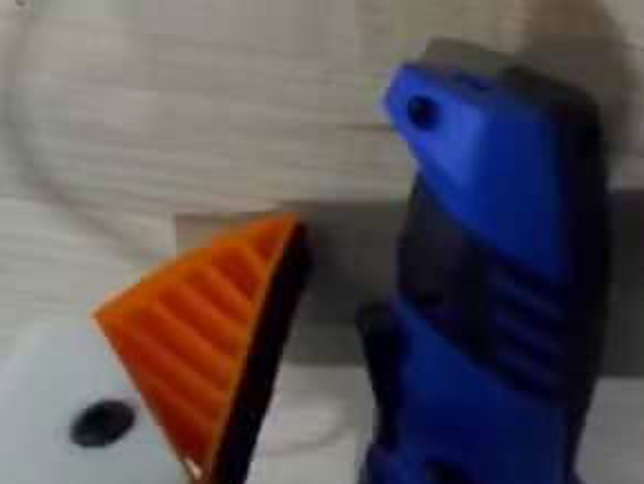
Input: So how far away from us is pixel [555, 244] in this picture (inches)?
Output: ~6.2 in.
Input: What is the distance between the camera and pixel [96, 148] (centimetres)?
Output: ~20.3 cm.
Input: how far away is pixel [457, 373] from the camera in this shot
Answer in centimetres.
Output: ~17.2 cm.
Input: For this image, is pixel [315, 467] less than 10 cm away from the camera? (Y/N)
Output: N.
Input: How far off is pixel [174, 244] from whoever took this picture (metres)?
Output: ~0.211 m.
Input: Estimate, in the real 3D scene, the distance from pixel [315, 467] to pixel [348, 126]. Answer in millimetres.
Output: ~102 mm.
